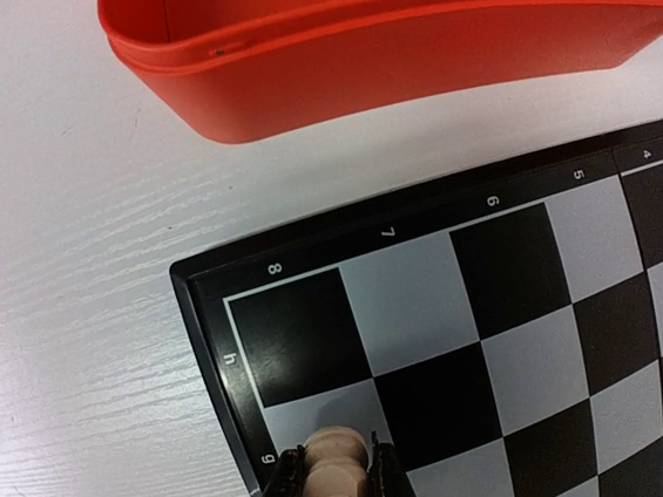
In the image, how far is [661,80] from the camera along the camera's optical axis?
122 millimetres

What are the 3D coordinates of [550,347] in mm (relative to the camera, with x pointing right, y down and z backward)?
(65, 29, -104)

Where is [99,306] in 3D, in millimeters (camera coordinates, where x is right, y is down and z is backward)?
(-81, 20, -124)

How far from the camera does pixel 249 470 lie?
0.345 feet

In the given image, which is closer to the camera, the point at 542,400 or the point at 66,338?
the point at 542,400

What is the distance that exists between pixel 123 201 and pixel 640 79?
205mm

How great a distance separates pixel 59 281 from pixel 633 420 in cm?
20.9

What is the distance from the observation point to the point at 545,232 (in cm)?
10.6

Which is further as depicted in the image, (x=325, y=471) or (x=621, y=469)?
(x=621, y=469)

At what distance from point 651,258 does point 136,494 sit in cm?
20.2

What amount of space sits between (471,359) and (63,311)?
13.9 cm

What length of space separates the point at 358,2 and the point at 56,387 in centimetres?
15.8

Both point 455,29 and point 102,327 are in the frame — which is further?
point 102,327

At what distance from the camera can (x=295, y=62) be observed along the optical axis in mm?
83

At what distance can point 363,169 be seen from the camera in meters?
0.124

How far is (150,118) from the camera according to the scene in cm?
12.7

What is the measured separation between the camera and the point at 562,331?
0.104 metres

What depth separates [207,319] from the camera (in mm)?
108

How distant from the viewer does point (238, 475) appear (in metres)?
0.120

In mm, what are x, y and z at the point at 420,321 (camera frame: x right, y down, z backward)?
(24, 20, -106)

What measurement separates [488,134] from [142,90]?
0.121m
